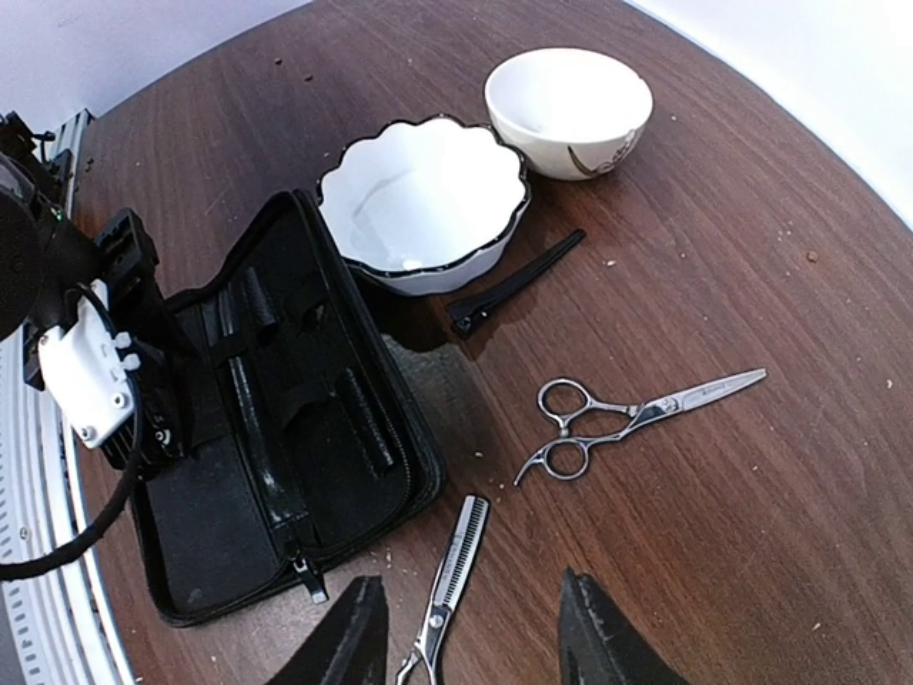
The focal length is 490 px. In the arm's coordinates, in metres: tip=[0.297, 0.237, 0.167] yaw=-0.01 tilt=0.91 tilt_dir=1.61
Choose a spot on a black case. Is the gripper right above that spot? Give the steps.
Black case: pixel (315, 455)
Spot straight below the gripper: (492, 587)
Offset right in the picture: about -0.091 m
Offset up in the picture: about 0.068 m
Picture right, in the arm's axes = (cos(yaw), sin(yaw)) = (cos(-0.01), sin(-0.01)) = (1.000, -0.010)
Picture up, in the arm's axes = (-sin(yaw), cos(yaw)) = (0.010, 1.000)
Move = offset right * picture right + offset up * picture up = -0.091 * (1.000, -0.010) + 0.068 * (0.010, 1.000) = (-0.090, 0.069) m
New position = tip + move = (0.297, 0.237) + (-0.090, 0.069) = (0.207, 0.306) m
Distance to move = sqrt((-0.090)^2 + 0.069^2) = 0.113 m
Lined up (within 0.02 m)? 0.113 >= 0.02, so no
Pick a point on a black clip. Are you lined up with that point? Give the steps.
Black clip: pixel (467, 313)
Spot straight below the gripper: (492, 587)
Offset right in the picture: about -0.008 m
Offset up in the picture: about 0.150 m
Picture right, in the arm's axes = (cos(yaw), sin(yaw)) = (cos(-0.01), sin(-0.01)) = (1.000, -0.010)
Picture up, in the arm's axes = (-sin(yaw), cos(yaw)) = (0.010, 1.000)
Move = offset right * picture right + offset up * picture up = -0.008 * (1.000, -0.010) + 0.150 * (0.010, 1.000) = (-0.007, 0.150) m
New position = tip + move = (0.297, 0.237) + (-0.007, 0.150) = (0.290, 0.387) m
Distance to move = sqrt((-0.007)^2 + 0.150^2) = 0.150 m
Lined up (within 0.02 m)? 0.150 >= 0.02, so no
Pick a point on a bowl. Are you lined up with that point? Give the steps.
Bowl: pixel (572, 106)
Spot straight below the gripper: (492, 587)
Offset right in the picture: about 0.074 m
Offset up in the picture: about 0.309 m
Picture right, in the arm's axes = (cos(yaw), sin(yaw)) = (cos(-0.01), sin(-0.01)) = (1.000, -0.010)
Picture up, in the arm's axes = (-sin(yaw), cos(yaw)) = (0.010, 1.000)
Move = offset right * picture right + offset up * picture up = 0.074 * (1.000, -0.010) + 0.309 * (0.010, 1.000) = (0.077, 0.308) m
New position = tip + move = (0.297, 0.237) + (0.077, 0.308) = (0.374, 0.545) m
Distance to move = sqrt(0.077^2 + 0.308^2) = 0.317 m
Lined up (within 0.02 m)? 0.317 >= 0.02, so no
